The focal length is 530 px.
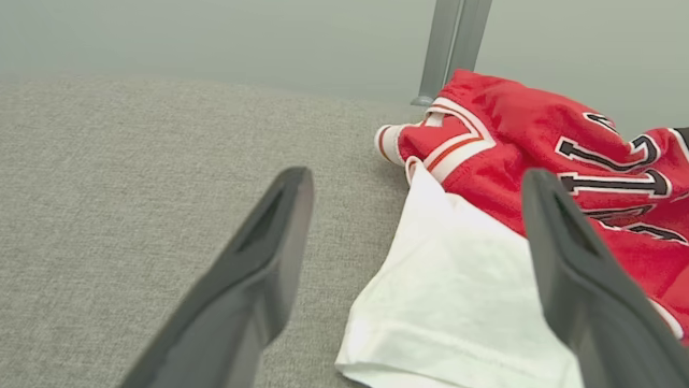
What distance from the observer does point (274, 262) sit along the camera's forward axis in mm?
85

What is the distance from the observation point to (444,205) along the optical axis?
242 mm

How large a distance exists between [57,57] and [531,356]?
752 millimetres

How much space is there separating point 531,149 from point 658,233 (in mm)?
87

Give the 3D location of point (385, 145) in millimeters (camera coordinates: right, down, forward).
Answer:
(25, -30, 316)

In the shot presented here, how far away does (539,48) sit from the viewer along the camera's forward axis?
0.70 m

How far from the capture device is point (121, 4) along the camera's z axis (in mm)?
699

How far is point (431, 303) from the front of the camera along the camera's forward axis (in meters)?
0.22

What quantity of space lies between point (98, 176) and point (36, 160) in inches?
1.70

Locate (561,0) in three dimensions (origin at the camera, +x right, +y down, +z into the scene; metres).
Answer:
(0.290, -0.260, 0.661)

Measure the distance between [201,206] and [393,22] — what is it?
19.18 inches

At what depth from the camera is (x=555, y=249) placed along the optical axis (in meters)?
0.08

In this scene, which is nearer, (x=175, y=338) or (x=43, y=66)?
(x=175, y=338)

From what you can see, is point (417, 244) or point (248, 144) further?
point (248, 144)

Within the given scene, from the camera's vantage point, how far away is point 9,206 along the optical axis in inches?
11.21

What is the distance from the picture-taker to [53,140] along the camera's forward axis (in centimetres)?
33.9

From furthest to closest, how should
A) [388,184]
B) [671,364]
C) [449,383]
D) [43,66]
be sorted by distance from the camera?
[43,66] > [388,184] > [449,383] > [671,364]

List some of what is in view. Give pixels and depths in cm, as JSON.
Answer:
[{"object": "garment", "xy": [680, 217], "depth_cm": 29.0}]
